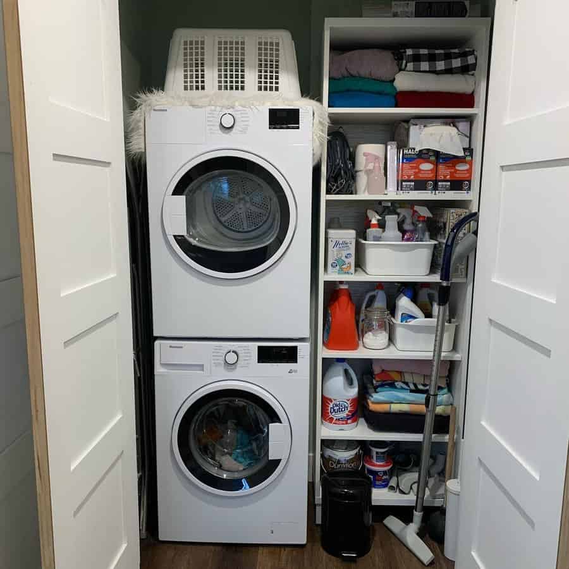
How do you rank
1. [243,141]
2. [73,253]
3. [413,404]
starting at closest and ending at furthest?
[73,253], [243,141], [413,404]

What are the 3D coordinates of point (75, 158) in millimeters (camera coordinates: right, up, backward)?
(-467, 282, -1166)

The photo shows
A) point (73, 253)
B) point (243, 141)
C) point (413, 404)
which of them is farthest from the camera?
point (413, 404)

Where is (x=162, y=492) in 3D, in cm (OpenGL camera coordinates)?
(-48, -82, -207)

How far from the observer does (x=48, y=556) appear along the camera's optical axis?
41.7 inches

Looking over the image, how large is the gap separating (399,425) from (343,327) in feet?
1.58

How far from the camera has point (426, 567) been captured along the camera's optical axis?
2014 millimetres

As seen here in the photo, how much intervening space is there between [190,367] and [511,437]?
1173mm

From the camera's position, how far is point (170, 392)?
2010 mm

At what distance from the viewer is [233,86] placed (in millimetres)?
1953

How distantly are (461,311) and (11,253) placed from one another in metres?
1.67

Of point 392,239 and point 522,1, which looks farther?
point 392,239

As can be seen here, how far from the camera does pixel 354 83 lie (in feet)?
6.77

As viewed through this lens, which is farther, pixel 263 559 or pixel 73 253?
pixel 263 559

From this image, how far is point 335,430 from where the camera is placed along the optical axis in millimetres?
2236

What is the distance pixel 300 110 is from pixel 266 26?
2.53 ft

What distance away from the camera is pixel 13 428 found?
1349 millimetres

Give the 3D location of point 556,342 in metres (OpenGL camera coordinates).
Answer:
(0.56, -0.12, -1.07)

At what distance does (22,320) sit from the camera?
1.35 meters

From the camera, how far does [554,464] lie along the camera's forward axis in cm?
107

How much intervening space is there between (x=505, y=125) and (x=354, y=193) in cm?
89

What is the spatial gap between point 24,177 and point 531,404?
3.79ft

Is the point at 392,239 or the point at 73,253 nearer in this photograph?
the point at 73,253
